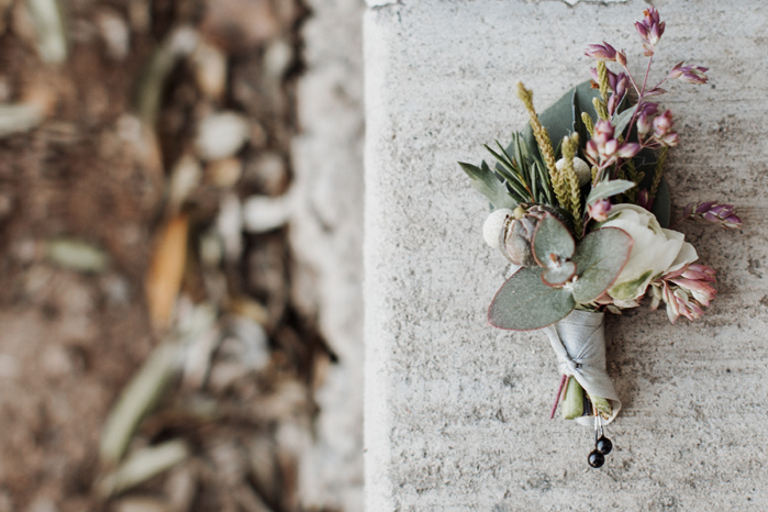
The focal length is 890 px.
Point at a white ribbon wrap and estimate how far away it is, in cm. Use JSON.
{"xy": [586, 357], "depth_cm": 27.1}
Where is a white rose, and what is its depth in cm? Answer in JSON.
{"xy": [646, 252], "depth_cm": 24.6}
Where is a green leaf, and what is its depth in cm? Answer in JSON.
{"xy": [529, 302], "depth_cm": 25.3}
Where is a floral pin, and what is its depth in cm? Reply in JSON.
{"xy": [594, 221], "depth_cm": 25.8}
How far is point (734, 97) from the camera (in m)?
0.297
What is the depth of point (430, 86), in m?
0.300
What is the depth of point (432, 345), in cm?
29.2
